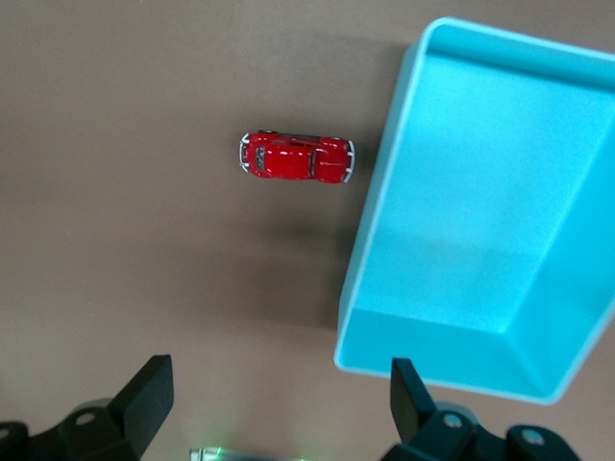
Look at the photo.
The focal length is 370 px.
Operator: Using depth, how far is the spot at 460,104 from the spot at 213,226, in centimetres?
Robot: 29.0 centimetres or so.
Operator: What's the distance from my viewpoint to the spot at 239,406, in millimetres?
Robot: Estimated at 540 millimetres.
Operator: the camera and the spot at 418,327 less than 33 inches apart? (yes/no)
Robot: Yes.
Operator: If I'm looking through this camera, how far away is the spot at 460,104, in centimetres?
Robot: It's roughly 36.5 centimetres from the lens.
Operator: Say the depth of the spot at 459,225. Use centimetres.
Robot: That's 41.8 centimetres.
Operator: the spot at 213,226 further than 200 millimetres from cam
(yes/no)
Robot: Yes.
